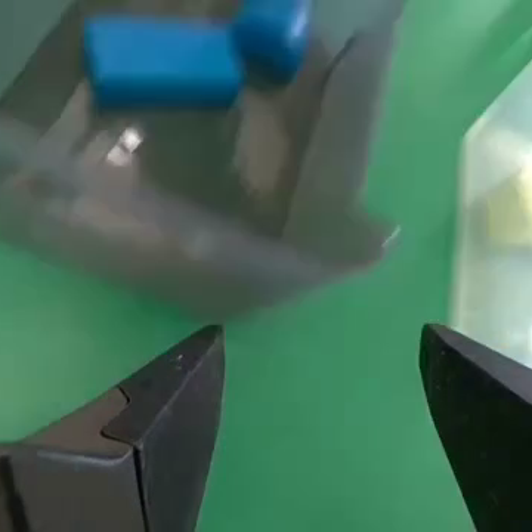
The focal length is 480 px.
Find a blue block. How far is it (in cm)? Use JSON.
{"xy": [163, 64], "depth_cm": 19.3}
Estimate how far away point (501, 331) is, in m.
0.239
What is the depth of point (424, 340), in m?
0.106
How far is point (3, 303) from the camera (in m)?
0.158
